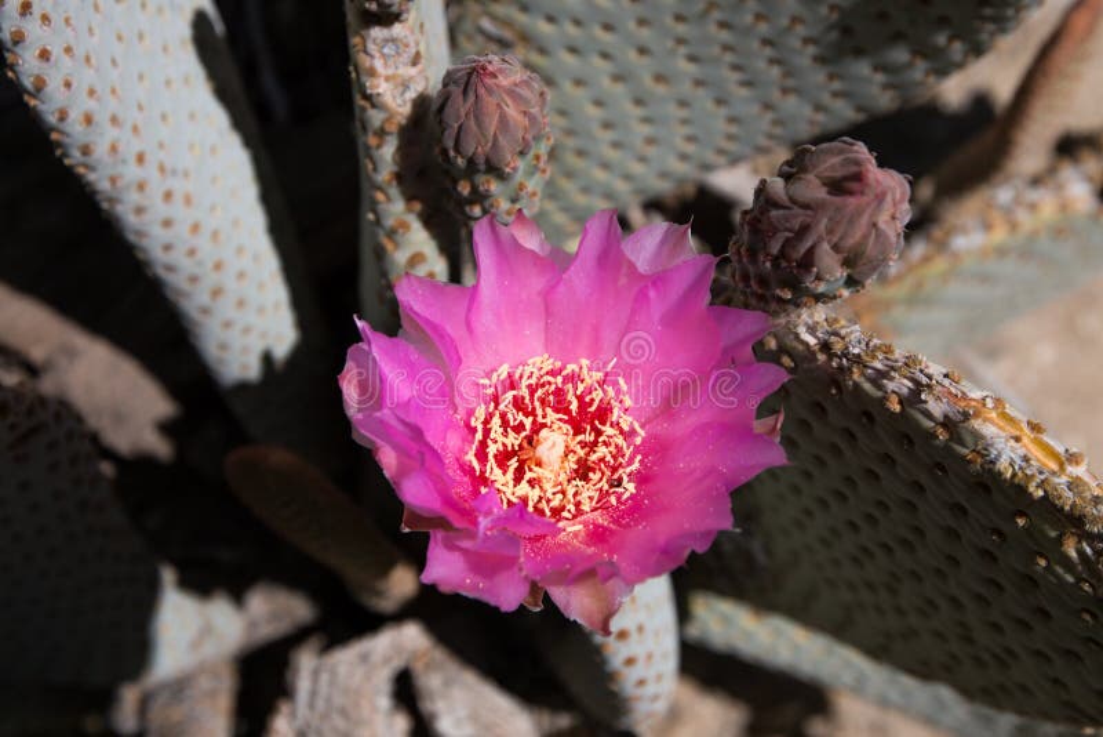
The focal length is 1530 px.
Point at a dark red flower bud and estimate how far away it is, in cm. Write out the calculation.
Pixel: (490, 112)
Edge pixels: (469, 170), (512, 57)
Span in the image = sqrt((512 - 469)**2 + (170 - 57)**2) = 121 px
Actual span ~ 2.0 cm
Depth = focal length * actual span / span in the image = 1530 * 2.0 / 121 = 25.3 cm
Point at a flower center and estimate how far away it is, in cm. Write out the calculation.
Pixel: (556, 438)
Edge pixels: (476, 407), (637, 469)
Span in the image = sqrt((637 - 476)**2 + (469 - 407)**2) = 173 px
Actual span ~ 3.0 cm
Depth = focal length * actual span / span in the image = 1530 * 3.0 / 173 = 26.5 cm
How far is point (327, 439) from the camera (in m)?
0.374
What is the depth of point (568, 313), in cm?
25.8
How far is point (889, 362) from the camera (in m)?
0.245
